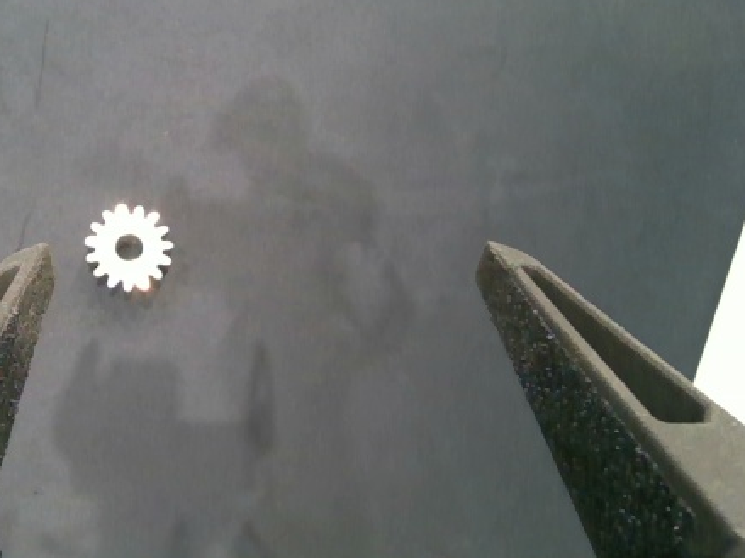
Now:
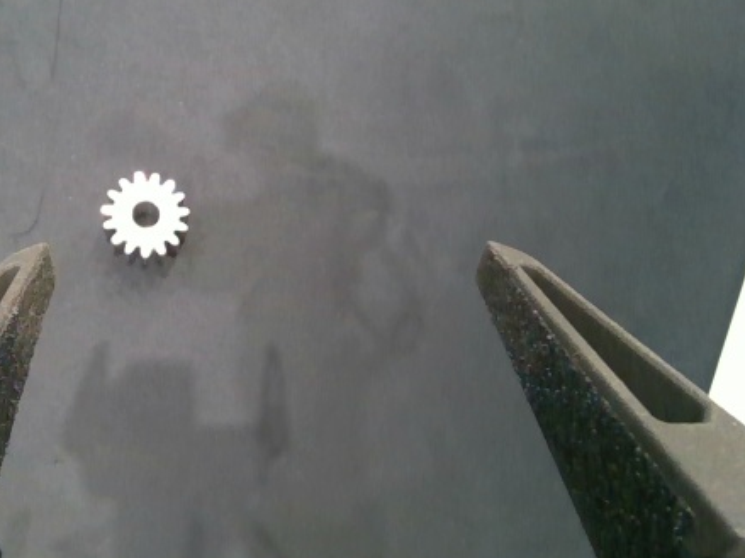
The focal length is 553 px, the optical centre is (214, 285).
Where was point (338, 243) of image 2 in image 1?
[321, 275]
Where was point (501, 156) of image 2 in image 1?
[483, 190]
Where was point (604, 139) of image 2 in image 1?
[585, 174]
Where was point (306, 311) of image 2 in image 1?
[288, 343]
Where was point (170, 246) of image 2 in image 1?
[153, 280]
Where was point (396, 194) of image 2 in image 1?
[379, 226]
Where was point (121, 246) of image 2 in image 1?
[103, 279]
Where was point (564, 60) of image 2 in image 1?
[546, 94]
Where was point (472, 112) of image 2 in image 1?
[456, 145]
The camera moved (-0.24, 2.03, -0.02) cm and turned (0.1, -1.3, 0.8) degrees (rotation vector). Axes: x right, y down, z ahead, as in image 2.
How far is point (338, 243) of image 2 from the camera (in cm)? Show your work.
In image 1: (321, 275)
Lens distortion: small
With the camera's turn undone = (321, 275) rotated by (-0.1, 1.3, -0.8) degrees = (334, 274)
Shift in y = 274 - 243 = 31 px
Pixels from centre = 274 - 285 = -11 px
Depth = (focal length × move down - pixels from centre × move ahead) / shift = (553 × 2.03 - (-11) × (-0.02)) / 31 = (1122.59 - 0.22) / 31 = 1122.37 / 31 = 36.2 cm
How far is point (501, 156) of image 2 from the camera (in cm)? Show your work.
In image 1: (483, 190)
Lens distortion: small
With the camera's turn undone = (483, 190) rotated by (-0.1, 1.3, -0.8) degrees = (497, 186)
Shift in y = 186 - 156 = 30 px
Pixels from centre = 186 - 285 = -99 px
Depth = (focal length × move down - pixels from centre × move ahead) / shift = (553 × 2.03 - (-99) × (-0.02)) / 30 = (1122.59 - 1.98) / 30 = 1120.61 / 30 = 37.4 cm
